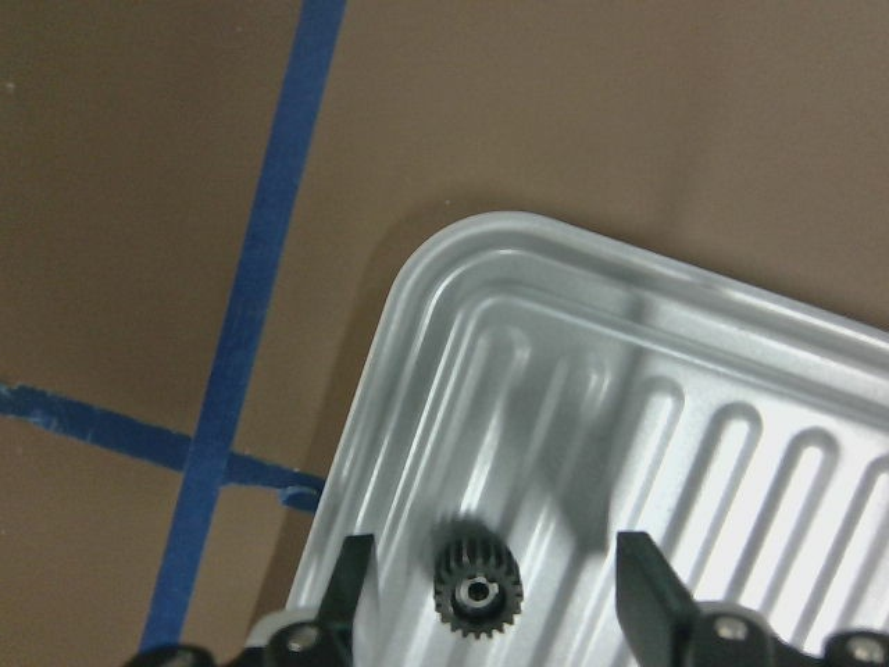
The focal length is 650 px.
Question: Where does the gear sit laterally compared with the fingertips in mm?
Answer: 4 to the left

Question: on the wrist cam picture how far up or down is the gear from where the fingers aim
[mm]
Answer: 5 down

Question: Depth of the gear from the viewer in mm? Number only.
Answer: 157

